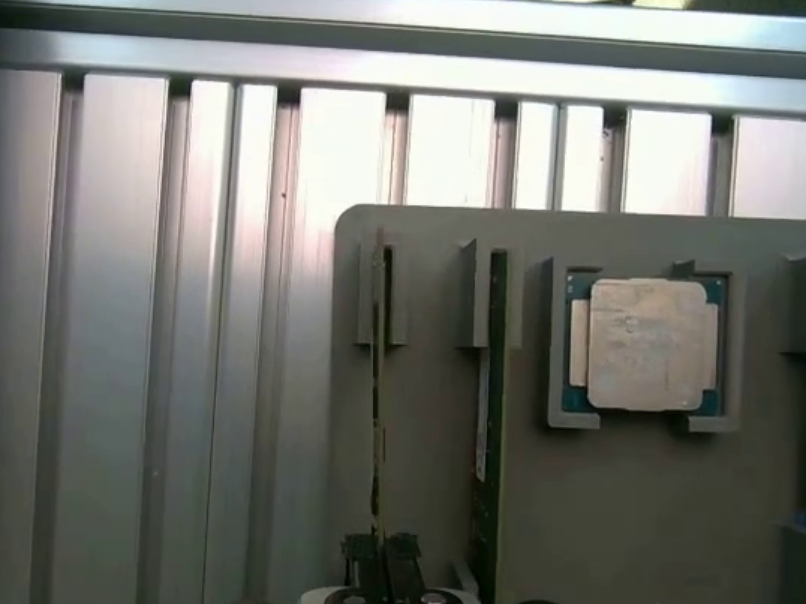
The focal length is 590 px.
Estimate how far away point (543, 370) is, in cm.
20.5
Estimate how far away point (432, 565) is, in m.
0.206
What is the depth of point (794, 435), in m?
0.206
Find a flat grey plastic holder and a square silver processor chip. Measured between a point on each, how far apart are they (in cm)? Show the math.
Flat grey plastic holder: at (617, 511), depth ≈ 20.7 cm
Square silver processor chip: at (646, 342), depth ≈ 19.3 cm
Gap across the image ≈ 6.0 cm
Depth gap = 20.7 - 19.3 = 1.4 cm
Straight-line distance = √(gap across the image² + depth gap²) = √(6.0² + 1.4²) = 6.2 cm
